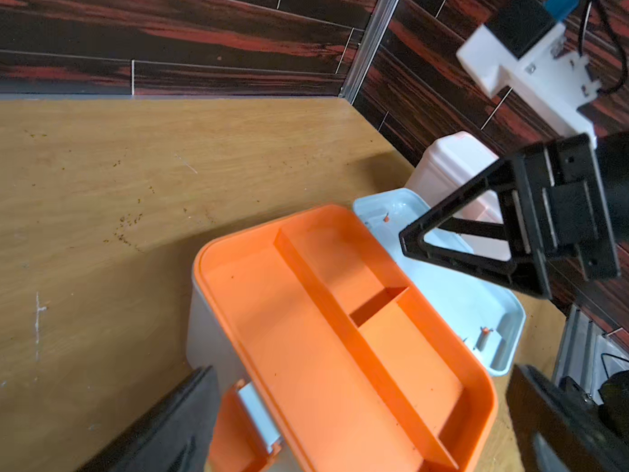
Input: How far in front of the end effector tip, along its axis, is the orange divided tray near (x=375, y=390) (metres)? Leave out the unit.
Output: 0.082
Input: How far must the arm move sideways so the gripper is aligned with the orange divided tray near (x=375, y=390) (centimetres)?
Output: 1.3 to the right
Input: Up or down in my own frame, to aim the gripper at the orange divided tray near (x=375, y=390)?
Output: down
